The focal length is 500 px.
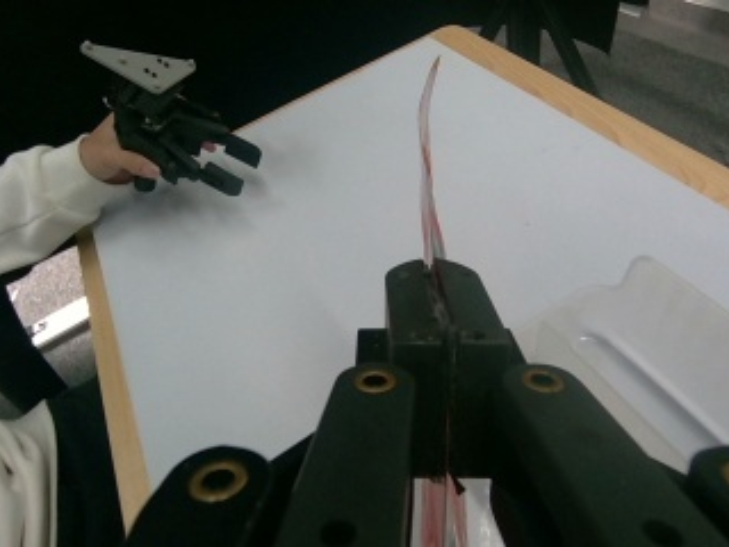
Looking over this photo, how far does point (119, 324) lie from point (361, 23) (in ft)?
3.618

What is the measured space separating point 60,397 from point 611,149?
0.662 metres

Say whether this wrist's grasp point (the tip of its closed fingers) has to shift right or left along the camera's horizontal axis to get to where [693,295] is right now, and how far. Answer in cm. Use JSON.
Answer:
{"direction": "right", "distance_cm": 17.2}

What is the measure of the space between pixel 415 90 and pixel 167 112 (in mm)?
286

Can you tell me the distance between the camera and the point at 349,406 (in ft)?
0.218

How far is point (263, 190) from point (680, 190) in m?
0.413

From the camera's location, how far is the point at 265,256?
1.612 ft

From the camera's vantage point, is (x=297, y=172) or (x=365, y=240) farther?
(x=297, y=172)

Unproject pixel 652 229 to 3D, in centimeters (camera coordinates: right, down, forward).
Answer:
(24.4, -3.8, 40.7)

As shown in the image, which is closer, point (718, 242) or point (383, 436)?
point (383, 436)

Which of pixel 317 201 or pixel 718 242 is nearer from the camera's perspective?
pixel 718 242

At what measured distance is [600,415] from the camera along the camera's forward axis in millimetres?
62

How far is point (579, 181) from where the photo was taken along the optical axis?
0.456 meters

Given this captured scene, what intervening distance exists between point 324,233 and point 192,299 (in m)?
0.141

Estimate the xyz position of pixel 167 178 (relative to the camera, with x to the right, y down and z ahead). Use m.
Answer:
(-0.193, -0.093, 0.494)

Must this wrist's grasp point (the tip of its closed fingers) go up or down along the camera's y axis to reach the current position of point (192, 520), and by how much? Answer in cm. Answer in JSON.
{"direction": "down", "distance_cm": 1.9}

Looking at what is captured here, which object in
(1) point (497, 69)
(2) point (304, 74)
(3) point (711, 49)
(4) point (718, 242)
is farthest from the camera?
(3) point (711, 49)

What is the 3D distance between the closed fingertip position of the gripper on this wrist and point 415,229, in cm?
36.0

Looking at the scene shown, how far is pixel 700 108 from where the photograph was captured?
1405mm

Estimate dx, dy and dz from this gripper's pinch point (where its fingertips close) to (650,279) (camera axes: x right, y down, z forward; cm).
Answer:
(15.8, -0.3, 17.7)

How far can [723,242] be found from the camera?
0.385m

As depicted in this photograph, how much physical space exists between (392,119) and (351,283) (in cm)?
23.7

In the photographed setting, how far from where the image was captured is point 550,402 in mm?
65

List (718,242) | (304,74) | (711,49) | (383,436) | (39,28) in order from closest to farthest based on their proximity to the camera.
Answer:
(383,436)
(718,242)
(39,28)
(304,74)
(711,49)

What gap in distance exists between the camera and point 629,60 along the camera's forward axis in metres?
1.614

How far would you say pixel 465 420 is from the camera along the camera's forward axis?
8.0 centimetres

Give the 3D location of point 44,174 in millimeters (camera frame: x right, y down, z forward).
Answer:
(-336, -104, 532)
